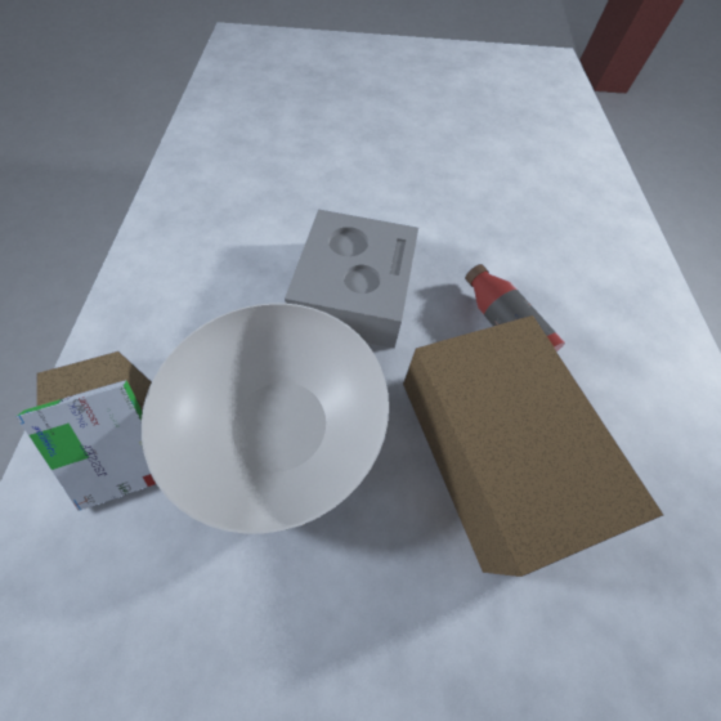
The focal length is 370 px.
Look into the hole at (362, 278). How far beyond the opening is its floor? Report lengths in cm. 0.7 centimetres.
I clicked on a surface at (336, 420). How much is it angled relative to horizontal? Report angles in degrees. 29°.
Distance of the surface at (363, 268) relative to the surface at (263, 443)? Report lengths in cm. 24.1 centimetres.
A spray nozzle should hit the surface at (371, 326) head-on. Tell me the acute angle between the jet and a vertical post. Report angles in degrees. 90°.
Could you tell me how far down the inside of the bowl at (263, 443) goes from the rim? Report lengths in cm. 7.1 centimetres.
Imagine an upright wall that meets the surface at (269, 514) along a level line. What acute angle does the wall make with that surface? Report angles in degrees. 43°.
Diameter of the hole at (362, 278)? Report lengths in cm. 4.5 centimetres.
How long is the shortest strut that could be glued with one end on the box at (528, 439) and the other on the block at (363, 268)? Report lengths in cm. 4.9 centimetres.
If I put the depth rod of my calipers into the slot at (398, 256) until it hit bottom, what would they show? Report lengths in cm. 0.3 centimetres.
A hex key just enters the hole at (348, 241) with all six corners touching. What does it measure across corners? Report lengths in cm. 5.2 centimetres.
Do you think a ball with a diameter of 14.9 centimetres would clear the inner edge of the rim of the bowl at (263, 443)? Yes.
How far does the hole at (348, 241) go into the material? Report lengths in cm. 0.9 centimetres.
